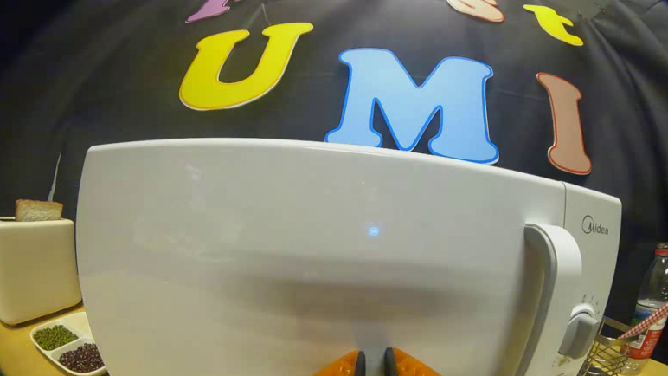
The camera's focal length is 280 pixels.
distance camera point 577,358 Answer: 9.5 cm
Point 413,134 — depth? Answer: 52.4 cm
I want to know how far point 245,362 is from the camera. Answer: 12.1 cm
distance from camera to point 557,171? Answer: 46.4 cm
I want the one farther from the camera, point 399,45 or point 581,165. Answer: Point 399,45
